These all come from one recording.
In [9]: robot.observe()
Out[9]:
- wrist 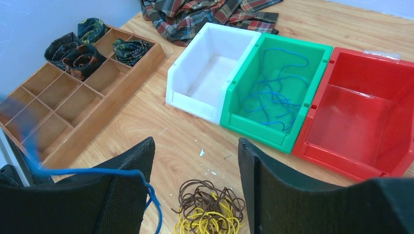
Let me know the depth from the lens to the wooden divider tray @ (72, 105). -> 45.9 cm
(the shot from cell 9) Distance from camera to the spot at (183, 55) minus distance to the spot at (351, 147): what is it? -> 7.3 cm
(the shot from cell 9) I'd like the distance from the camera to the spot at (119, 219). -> 8.8 cm
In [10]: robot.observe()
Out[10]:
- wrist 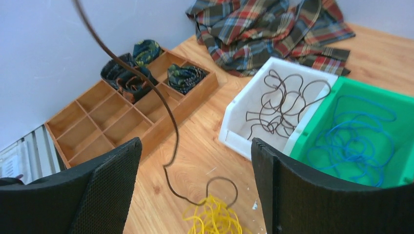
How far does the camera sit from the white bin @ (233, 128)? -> 37.7 cm
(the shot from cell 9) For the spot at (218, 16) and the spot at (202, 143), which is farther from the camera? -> the spot at (218, 16)
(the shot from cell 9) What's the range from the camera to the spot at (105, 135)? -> 43.7 cm
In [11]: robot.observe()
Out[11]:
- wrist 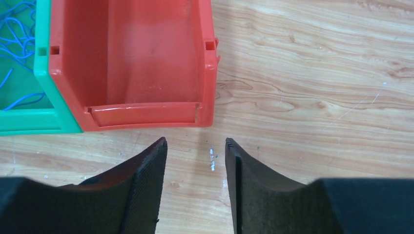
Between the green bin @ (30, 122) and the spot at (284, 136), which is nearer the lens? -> the green bin @ (30, 122)
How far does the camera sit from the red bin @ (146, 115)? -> 18.7 cm
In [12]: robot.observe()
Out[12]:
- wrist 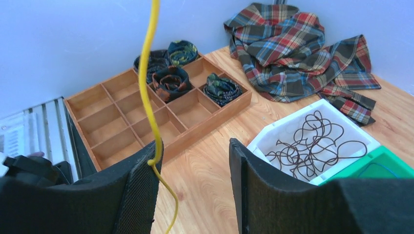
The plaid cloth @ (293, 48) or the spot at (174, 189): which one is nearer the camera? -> the spot at (174, 189)
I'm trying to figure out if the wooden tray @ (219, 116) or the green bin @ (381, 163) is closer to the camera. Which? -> the green bin
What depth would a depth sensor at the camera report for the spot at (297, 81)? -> 51.2 cm
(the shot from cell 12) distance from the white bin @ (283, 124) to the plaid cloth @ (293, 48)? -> 27.4 cm
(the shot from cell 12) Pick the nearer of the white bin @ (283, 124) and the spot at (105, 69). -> the white bin @ (283, 124)
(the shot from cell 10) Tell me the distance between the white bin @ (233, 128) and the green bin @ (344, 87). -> 18.7 cm
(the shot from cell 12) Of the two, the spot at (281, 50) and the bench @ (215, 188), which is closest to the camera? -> the bench @ (215, 188)
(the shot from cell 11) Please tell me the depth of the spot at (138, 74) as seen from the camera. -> 22.9 cm
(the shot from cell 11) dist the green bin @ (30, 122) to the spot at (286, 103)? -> 24.9 cm
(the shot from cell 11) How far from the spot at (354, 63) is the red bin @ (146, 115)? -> 24.2 cm
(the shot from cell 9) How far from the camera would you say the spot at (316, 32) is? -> 45.9 cm
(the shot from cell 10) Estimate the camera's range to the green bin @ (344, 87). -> 32.3 cm
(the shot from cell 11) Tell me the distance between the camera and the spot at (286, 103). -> 23.4 cm
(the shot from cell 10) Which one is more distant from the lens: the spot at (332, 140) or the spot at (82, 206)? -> the spot at (332, 140)
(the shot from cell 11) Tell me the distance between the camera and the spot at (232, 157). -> 10.5 cm
